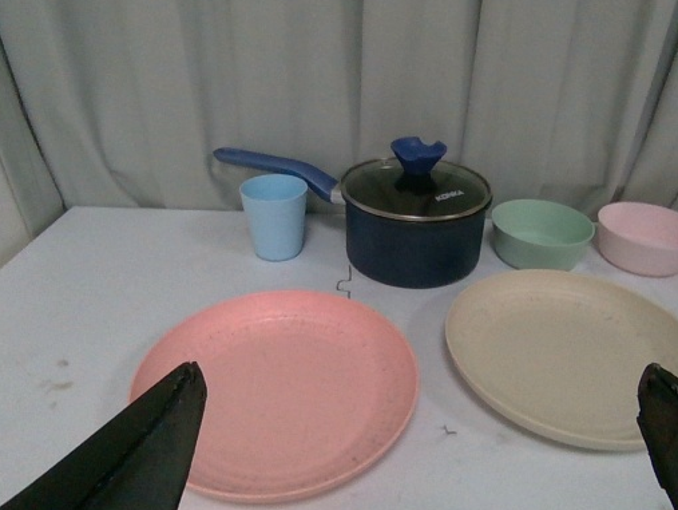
**Question:** Compared with the spot at pixel <452, 3>, is the pink plate at <280, 386> farther from the camera? Yes or no?
**Answer:** no

**Question:** Is it the spot at pixel <83, 364> or the spot at pixel <126, 54> that's closer to the camera?
**Answer:** the spot at pixel <83, 364>

**Question:** distance the pink plate at <280, 386> and the spot at pixel <23, 234>
**Answer:** ~426 mm

**Question:** Give me the depth of the spot at pixel <228, 435>.
**Answer:** ~407 mm

**Question:** Give me the depth of the spot at pixel <332, 244>.
**Answer:** ~666 mm

**Question:** What's the range from the camera to the spot at pixel <23, 234>?
**Answer:** ~671 mm

